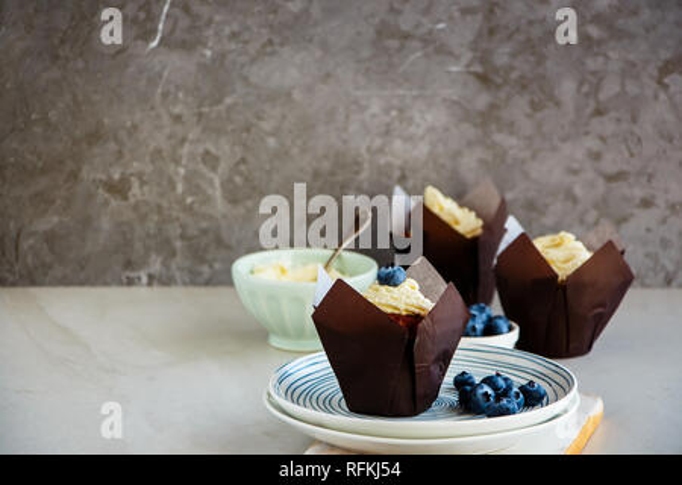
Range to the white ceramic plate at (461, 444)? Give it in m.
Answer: I'd say 0.740m.
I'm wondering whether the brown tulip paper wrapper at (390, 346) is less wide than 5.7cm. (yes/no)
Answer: no
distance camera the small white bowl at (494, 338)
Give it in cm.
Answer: Close to 90.2cm.
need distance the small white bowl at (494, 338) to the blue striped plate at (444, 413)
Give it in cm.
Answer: Approximately 11.1cm.
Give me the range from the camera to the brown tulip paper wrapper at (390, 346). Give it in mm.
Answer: 786mm or so.
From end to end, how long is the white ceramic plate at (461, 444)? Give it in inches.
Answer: It's 6.3in long.
